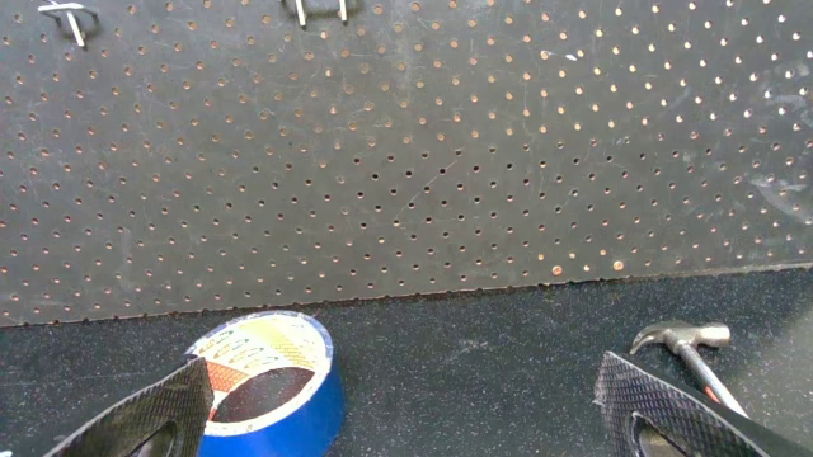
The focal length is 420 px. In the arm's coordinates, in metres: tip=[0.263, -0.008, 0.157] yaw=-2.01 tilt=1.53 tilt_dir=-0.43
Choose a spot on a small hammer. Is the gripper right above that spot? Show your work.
Small hammer: at (686, 349)
Where the gripper would land: below the picture
Error right in the picture: about 0.173 m
Error up in the picture: about 0.126 m
Picture right, in the arm's axes = (cos(yaw), sin(yaw)) = (cos(-2.01), sin(-2.01)) = (-0.425, -0.905)
Picture up, in the arm's axes = (-sin(yaw), cos(yaw)) = (0.905, -0.425)
Move = error right * picture right + error up * picture up = 0.173 * (-0.425, -0.905) + 0.126 * (0.905, -0.425) = (0.041, -0.210) m
Goal = tip + move = (0.263, -0.008) + (0.041, -0.210) = (0.304, -0.218) m
Length of the move = sqrt(0.041^2 + (-0.210)^2) = 0.214 m
Lined up (within 0.02 m)? 0.214 >= 0.02, so no
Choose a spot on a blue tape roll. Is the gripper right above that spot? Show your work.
Blue tape roll: at (266, 381)
Where the gripper would land: below the picture
Error right in the picture: about -0.109 m
Error up in the picture: about 0.122 m
Picture right, in the arm's axes = (cos(yaw), sin(yaw)) = (cos(-2.01), sin(-2.01)) = (-0.425, -0.905)
Picture up, in the arm's axes = (-sin(yaw), cos(yaw)) = (0.905, -0.425)
Move = error right * picture right + error up * picture up = -0.109 * (-0.425, -0.905) + 0.122 * (0.905, -0.425) = (0.157, 0.047) m
Goal = tip + move = (0.263, -0.008) + (0.157, 0.047) = (0.420, 0.039) m
Length of the move = sqrt(0.157^2 + 0.047^2) = 0.164 m
Lined up (within 0.02 m)? 0.164 >= 0.02, so no
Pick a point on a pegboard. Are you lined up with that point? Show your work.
Pegboard: at (419, 164)
Where the gripper would land: below the picture
Error right in the picture: about 0.004 m
Error up in the picture: about 0.227 m
Picture right, in the arm's axes = (cos(yaw), sin(yaw)) = (cos(-2.01), sin(-2.01)) = (-0.425, -0.905)
Picture up, in the arm's axes = (-sin(yaw), cos(yaw)) = (0.905, -0.425)
Move = error right * picture right + error up * picture up = 0.004 * (-0.425, -0.905) + 0.227 * (0.905, -0.425) = (0.204, -0.100) m
Goal = tip + move = (0.263, -0.008) + (0.204, -0.100) = (0.467, -0.108) m
Length of the move = sqrt(0.204^2 + (-0.100)^2) = 0.227 m
Lined up (within 0.02 m)? 0.227 >= 0.02, so no
